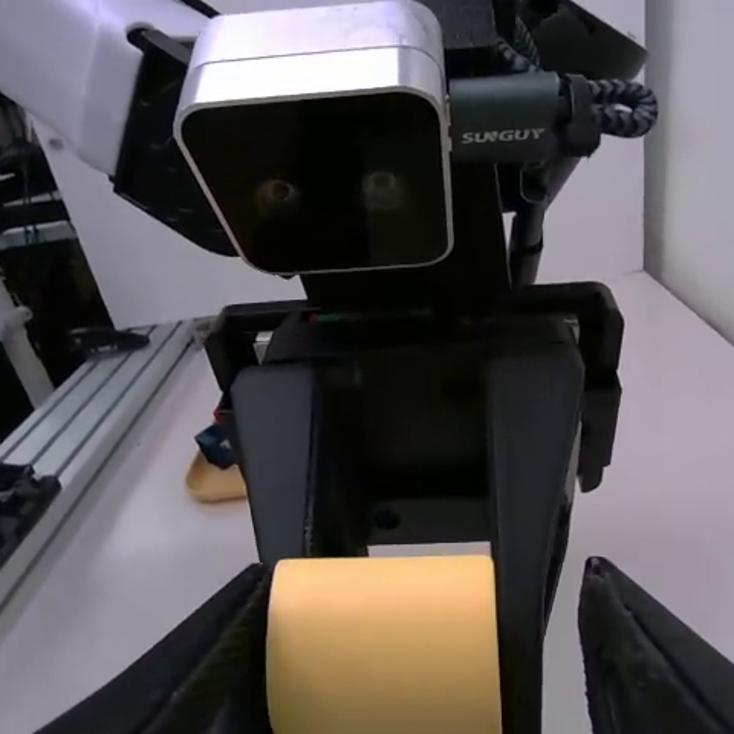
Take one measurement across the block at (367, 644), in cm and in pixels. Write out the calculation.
Physical size ≈ 3.1 cm
Opposite edges: (266, 644), (497, 644)
Size in the image = 497 − 266 = 231 px
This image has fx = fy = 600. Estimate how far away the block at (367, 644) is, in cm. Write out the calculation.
Distance = focal length × physical size / size in the image = 600 × 3.1 / 231 = 8.1 cm
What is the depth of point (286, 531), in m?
0.107
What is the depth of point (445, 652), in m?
0.078
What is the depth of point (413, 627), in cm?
7.9
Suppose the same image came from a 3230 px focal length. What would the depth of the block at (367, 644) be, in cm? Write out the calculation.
Distance = focal length × physical size / size in the image = 3230 × 3.1 / 231 = 43.3 cm
